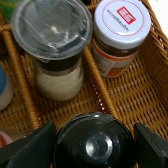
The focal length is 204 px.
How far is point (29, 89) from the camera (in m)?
0.22
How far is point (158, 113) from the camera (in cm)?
29.2
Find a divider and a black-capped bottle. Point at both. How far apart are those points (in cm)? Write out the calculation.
Divider: at (100, 84), depth ≈ 23.6 cm
Black-capped bottle: at (93, 156), depth ≈ 12.0 cm
Gap across the image ≈ 5.5 cm
Depth gap = 23.6 − 12.0 = 11.6 cm
Straight-line distance = √(gap across the image² + depth gap²) = √(5.5² + 11.6²) = 12.8 cm
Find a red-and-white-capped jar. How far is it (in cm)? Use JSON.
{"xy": [121, 18], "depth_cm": 21.2}
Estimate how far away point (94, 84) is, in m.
0.27
